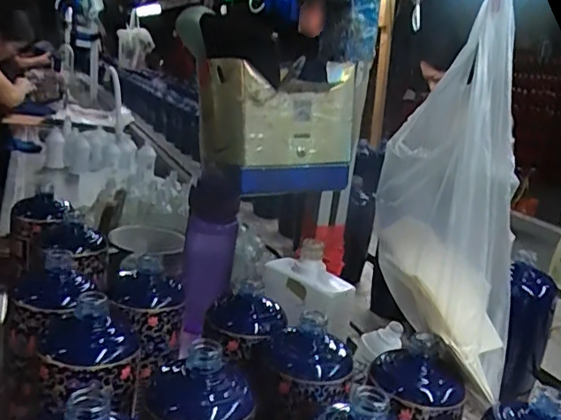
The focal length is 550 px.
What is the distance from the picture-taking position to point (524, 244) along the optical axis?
1332 millimetres

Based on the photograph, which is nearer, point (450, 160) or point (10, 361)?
point (450, 160)

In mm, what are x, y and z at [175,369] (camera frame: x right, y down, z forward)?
(-78, 119, 415)

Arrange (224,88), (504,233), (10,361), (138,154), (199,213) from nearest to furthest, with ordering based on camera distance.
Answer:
(504,233)
(10,361)
(224,88)
(199,213)
(138,154)

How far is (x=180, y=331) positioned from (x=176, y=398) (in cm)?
17.1

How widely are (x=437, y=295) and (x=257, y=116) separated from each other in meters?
0.249

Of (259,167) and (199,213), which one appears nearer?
(259,167)

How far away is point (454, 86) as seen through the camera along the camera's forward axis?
49.3cm

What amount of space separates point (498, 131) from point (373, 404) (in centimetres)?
23.3

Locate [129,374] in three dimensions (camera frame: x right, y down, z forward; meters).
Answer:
(-0.122, 0.132, 0.445)

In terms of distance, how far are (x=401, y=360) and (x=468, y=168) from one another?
173 mm

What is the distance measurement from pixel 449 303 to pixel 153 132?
5.853ft

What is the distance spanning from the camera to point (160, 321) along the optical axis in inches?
21.32

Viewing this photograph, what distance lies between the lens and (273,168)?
0.579 m

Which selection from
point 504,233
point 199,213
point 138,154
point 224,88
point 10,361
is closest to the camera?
point 504,233

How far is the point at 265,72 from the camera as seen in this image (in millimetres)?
551

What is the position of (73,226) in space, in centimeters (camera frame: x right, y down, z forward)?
(-25.0, 2.0, 67.0)

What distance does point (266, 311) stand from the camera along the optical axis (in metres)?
0.535

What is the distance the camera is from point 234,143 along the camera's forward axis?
22.39 inches

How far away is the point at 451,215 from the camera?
1.480 feet

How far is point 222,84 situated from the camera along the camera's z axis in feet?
1.884

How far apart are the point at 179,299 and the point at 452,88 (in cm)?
33.6

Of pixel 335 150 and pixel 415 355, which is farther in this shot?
pixel 335 150
